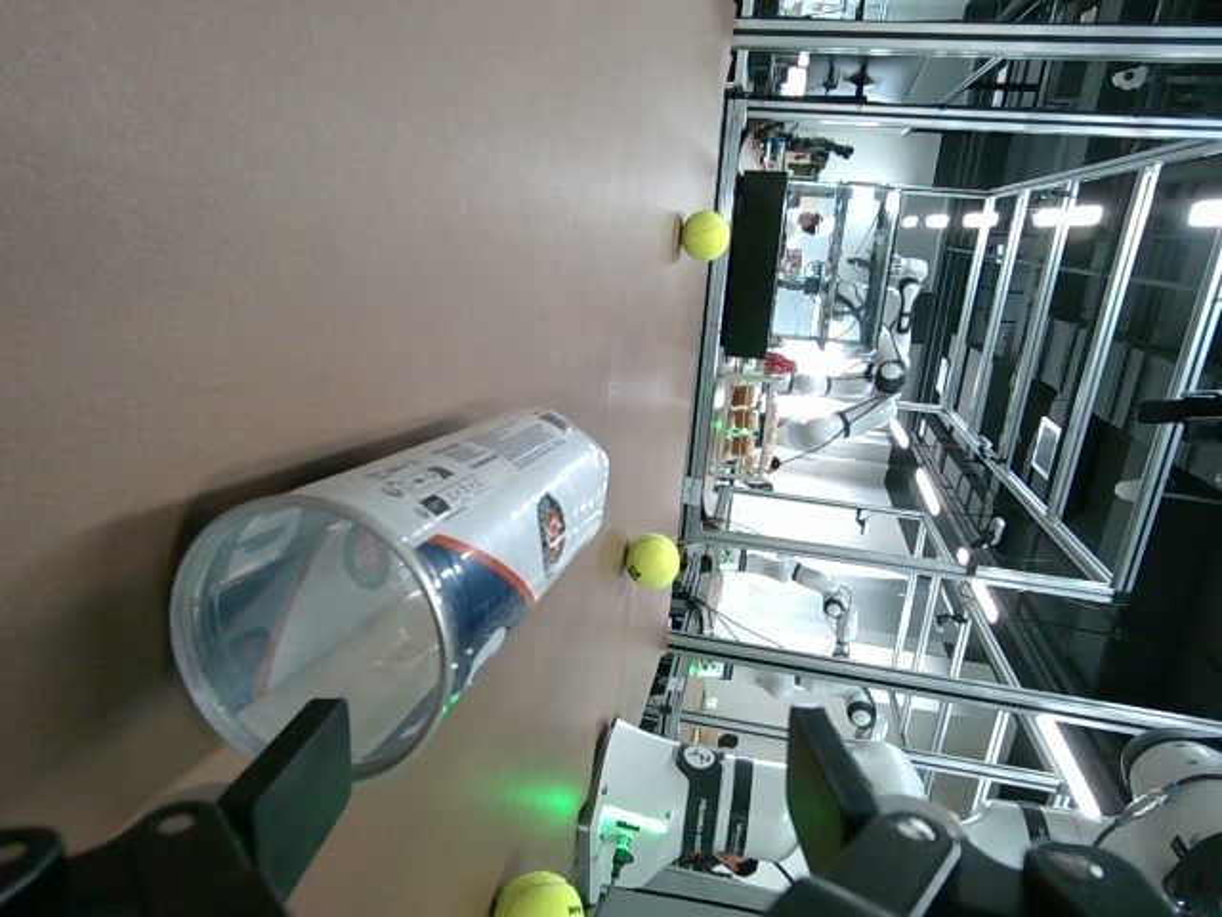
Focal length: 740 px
Compute the norm of the vector from the ball @ <707, 230> to the can @ <367, 587>.
A. 156cm
B. 290cm
C. 46cm
D. 84cm
Answer: D
The ball @ <707, 230>: how wide?
A. 6cm
B. 9cm
Answer: A
